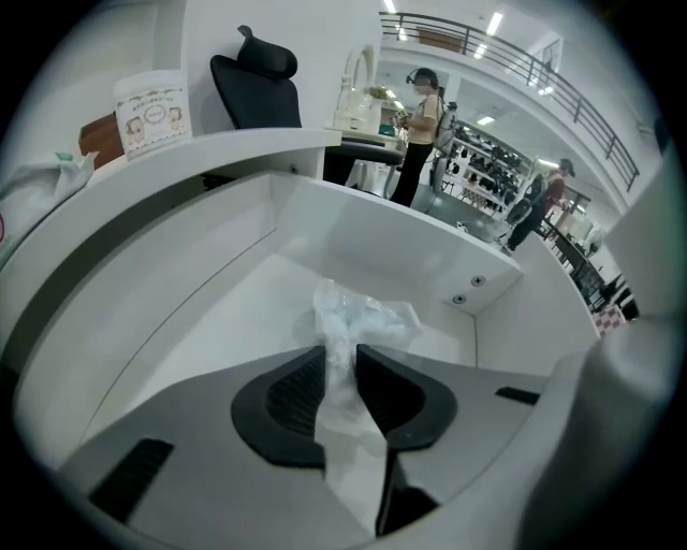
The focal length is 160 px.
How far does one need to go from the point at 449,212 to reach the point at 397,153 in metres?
2.559

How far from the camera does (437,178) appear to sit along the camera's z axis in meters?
1.274

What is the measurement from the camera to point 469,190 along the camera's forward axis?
2.833 m

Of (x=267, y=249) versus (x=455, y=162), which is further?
(x=455, y=162)

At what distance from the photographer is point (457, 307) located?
0.164m

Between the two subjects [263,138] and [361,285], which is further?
[361,285]

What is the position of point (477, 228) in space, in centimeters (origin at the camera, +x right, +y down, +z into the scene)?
(210.4, -68.2, 204.2)

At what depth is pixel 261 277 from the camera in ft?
0.517

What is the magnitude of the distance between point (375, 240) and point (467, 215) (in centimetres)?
320.1

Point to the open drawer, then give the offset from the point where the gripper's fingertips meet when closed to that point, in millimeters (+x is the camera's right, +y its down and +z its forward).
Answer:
[353,232], offset (4, -95, 56)

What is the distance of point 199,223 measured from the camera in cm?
11.0

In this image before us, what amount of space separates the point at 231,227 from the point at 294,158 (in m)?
0.105

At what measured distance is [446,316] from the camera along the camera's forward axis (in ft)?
0.509

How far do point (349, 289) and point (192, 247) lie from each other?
0.154 metres

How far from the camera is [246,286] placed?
0.148 m

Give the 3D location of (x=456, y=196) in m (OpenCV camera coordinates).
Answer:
(2.629, -1.743, 3.048)

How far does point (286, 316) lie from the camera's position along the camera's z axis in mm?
136

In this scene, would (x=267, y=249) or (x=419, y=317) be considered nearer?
(x=419, y=317)
